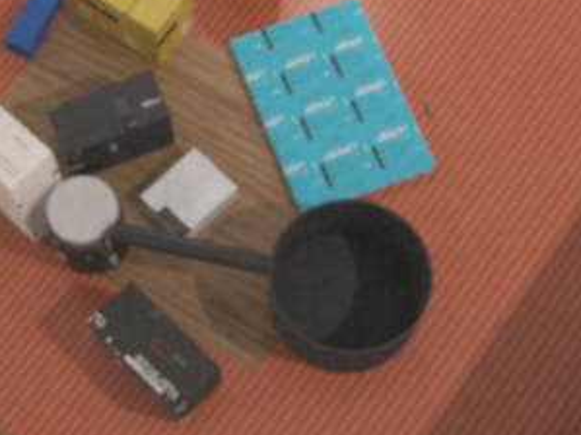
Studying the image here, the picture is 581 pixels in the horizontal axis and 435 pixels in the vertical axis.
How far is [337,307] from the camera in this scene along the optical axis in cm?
127.4

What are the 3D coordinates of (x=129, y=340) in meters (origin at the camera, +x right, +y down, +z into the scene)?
(-0.168, 0.129, 1.179)

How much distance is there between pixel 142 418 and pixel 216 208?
0.824ft

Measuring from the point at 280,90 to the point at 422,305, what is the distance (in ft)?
1.053

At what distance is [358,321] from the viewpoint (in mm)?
1269

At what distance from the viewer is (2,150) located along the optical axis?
116.2 centimetres

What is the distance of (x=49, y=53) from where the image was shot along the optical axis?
54.52 inches

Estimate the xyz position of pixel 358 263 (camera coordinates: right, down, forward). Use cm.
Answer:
(7.6, 5.1, 129.5)

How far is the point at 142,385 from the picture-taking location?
122.6 cm

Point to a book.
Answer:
[331,105]

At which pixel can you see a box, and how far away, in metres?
(156,352), 1.176 metres

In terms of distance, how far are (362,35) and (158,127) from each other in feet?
0.918

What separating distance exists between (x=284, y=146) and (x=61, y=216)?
0.941ft

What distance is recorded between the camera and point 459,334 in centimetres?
127.3

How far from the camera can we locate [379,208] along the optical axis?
1.225 m

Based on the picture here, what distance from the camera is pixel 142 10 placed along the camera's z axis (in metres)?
1.321
